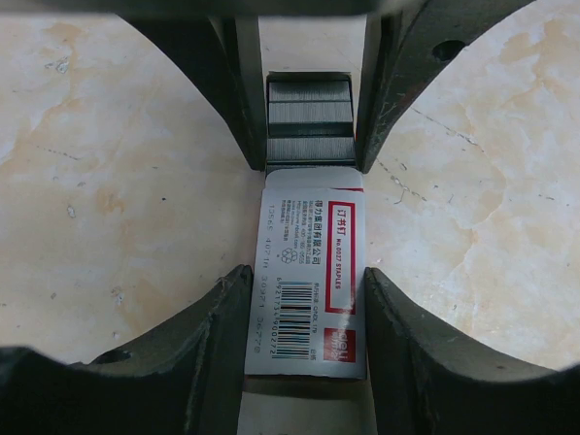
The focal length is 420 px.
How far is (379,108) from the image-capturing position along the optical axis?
11.6 cm

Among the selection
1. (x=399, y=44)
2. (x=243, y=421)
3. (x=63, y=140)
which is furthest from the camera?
(x=63, y=140)

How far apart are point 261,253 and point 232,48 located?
0.066 metres

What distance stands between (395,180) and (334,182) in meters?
0.027

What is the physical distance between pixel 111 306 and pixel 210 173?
60 mm

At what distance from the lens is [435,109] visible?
179mm

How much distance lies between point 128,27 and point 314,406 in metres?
0.185

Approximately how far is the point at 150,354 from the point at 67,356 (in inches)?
3.22

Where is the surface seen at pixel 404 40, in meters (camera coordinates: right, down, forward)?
(0.025, -0.038, 0.089)

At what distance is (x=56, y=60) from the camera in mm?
192

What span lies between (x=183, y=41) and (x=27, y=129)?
0.361ft

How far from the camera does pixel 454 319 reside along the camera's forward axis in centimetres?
13.9

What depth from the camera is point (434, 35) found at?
8.5cm

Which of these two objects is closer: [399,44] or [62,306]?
[399,44]

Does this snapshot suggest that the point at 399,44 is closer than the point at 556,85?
Yes

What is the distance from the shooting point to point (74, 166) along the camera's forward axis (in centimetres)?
16.7

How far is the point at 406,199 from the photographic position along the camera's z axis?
6.29 inches

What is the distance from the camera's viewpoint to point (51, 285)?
0.145 metres

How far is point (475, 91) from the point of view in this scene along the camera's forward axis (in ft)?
0.604

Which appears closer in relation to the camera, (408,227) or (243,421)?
(243,421)

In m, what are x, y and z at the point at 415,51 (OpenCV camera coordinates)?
(0.028, -0.036, 0.091)

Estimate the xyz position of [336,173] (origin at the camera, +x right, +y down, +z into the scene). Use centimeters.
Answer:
(1.7, -1.6, 15.6)

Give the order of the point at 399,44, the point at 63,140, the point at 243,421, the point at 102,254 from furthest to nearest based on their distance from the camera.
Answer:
the point at 63,140, the point at 102,254, the point at 243,421, the point at 399,44
